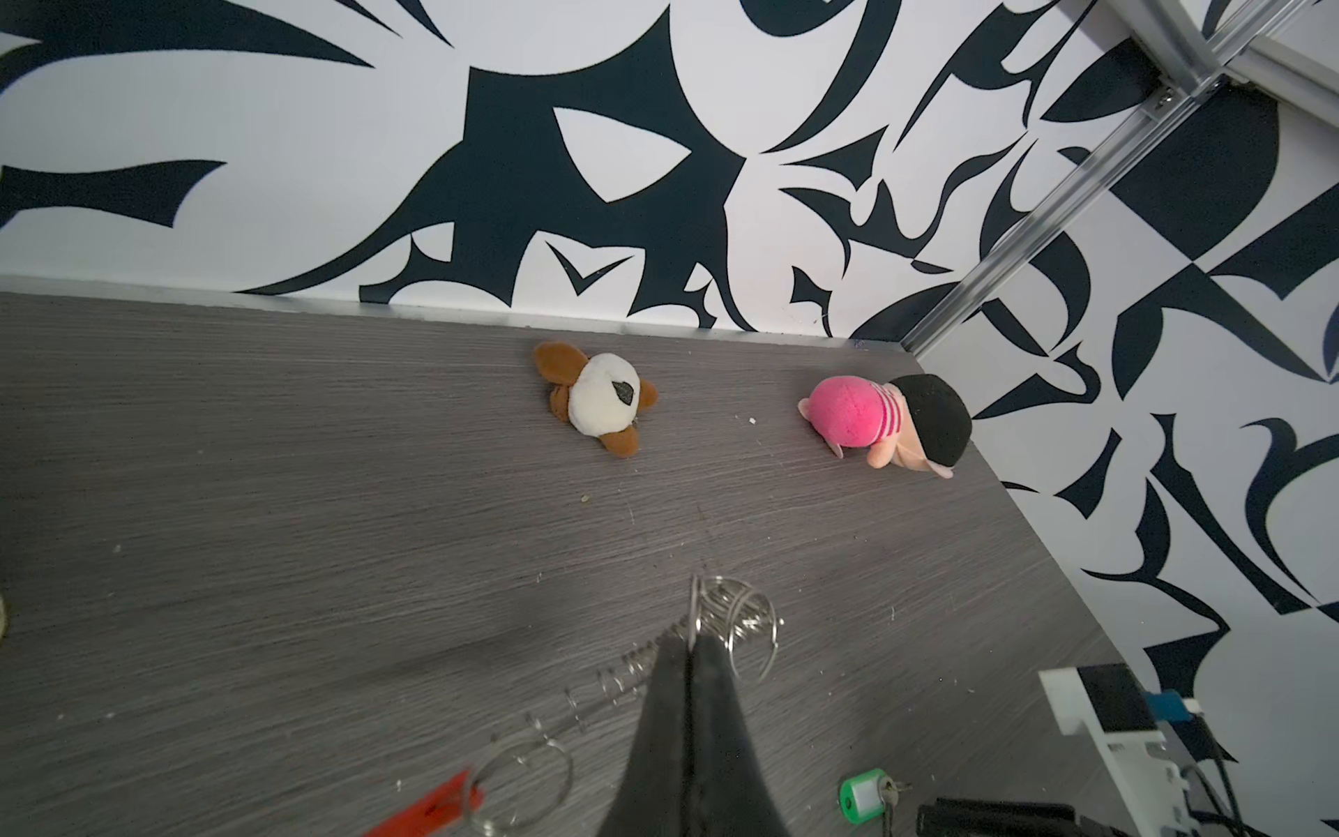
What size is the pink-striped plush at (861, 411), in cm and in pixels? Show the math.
Physical size ≈ 9.6 cm
Edge pixels: (807, 411), (900, 411)
Size in pixels = 900 − 807 = 93 px
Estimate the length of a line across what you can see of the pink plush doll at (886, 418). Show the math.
Physical size ≈ 18.6 cm
Edge pixels: (798, 405), (970, 431)
Size in pixels = √((970 − 798)² + (431 − 405)²) = 174 px
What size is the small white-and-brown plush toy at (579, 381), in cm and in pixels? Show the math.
Physical size ≈ 9.8 cm
Edge pixels: (534, 353), (636, 417)
Size in pixels = √((636 − 534)² + (417 − 353)²) = 120 px
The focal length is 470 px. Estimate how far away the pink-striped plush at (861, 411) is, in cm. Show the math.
Depth = focal length × physical size ÷ size in pixels = 470 × 9.6 ÷ 93 = 48.5 cm
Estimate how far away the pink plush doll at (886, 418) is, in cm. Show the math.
Depth = focal length × physical size ÷ size in pixels = 470 × 18.6 ÷ 174 = 50.2 cm
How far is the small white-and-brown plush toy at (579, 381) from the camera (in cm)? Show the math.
Depth = focal length × physical size ÷ size in pixels = 470 × 9.8 ÷ 120 = 38.4 cm
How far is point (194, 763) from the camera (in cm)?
20.6
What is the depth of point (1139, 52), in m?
0.499
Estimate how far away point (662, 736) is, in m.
0.067
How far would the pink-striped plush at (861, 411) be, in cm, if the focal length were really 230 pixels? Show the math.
Depth = focal length × physical size ÷ size in pixels = 230 × 9.6 ÷ 93 = 23.7 cm
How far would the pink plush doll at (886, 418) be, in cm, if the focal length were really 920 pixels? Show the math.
Depth = focal length × physical size ÷ size in pixels = 920 × 18.6 ÷ 174 = 98.3 cm
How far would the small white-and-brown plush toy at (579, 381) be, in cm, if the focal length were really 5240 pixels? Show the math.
Depth = focal length × physical size ÷ size in pixels = 5240 × 9.8 ÷ 120 = 427.9 cm
